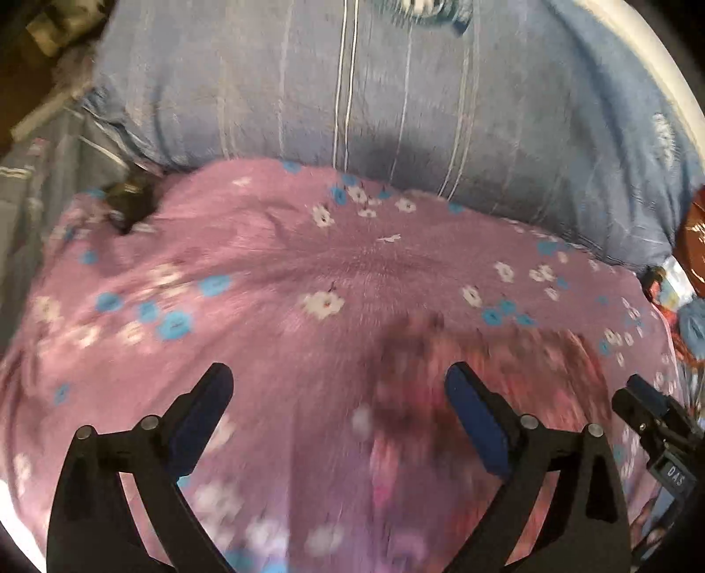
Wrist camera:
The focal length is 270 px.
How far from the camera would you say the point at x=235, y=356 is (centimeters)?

16.7

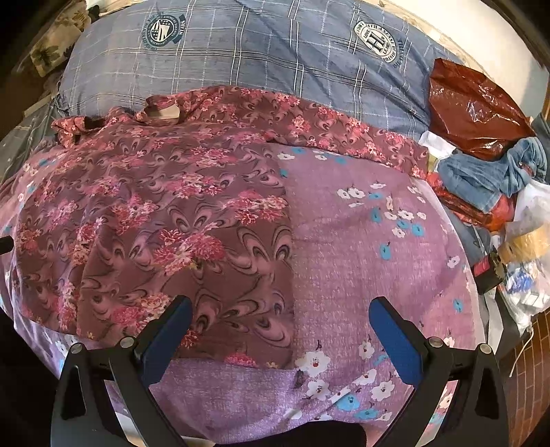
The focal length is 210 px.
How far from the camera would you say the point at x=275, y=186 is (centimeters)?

24.8

